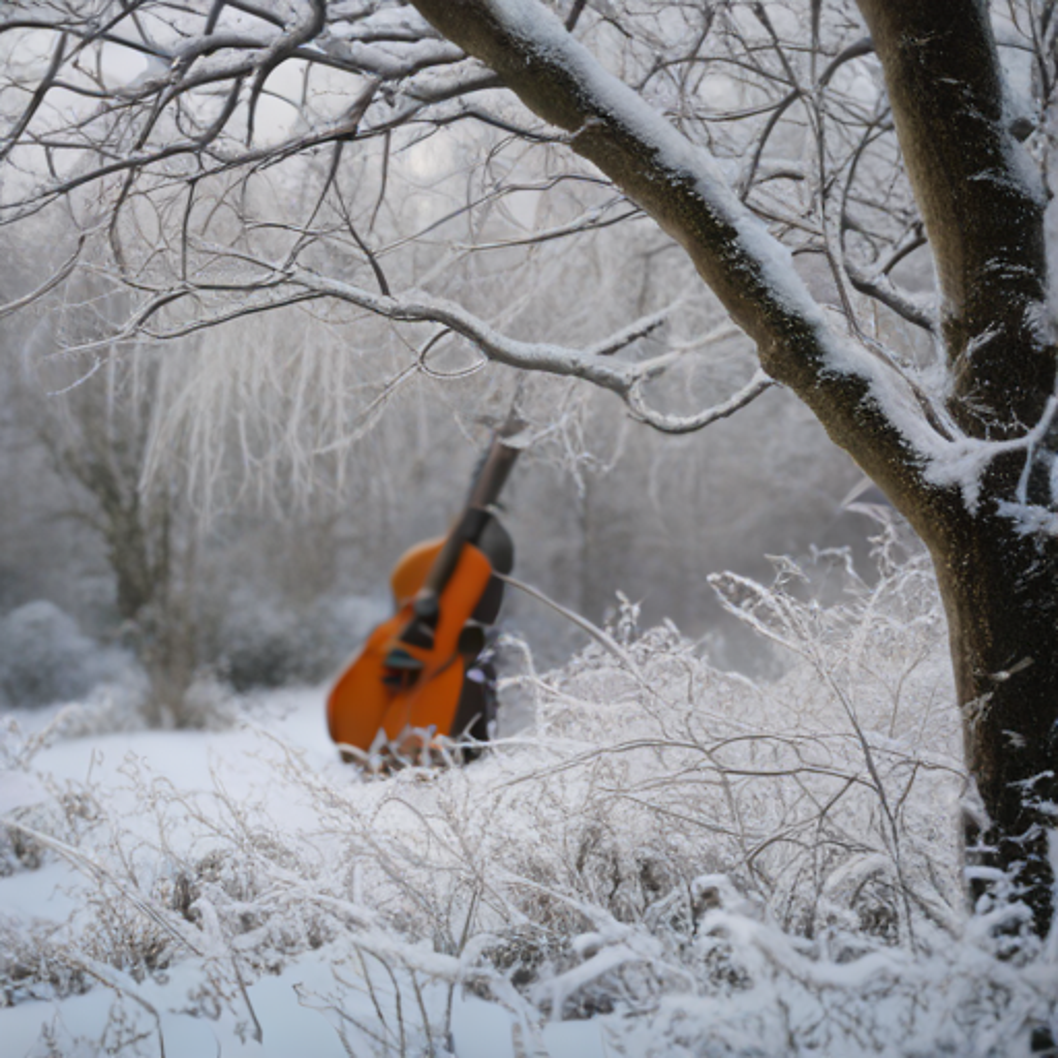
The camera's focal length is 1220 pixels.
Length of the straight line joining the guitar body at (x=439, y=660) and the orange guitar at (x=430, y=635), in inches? 2.7 in
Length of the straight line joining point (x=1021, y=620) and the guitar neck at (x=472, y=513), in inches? 65.6 in
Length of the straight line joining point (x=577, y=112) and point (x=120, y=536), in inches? 132.5 in
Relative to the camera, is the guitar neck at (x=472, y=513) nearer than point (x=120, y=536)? yep
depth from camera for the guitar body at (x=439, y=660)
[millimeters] 3183 mm
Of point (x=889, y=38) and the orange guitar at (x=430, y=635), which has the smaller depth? point (x=889, y=38)
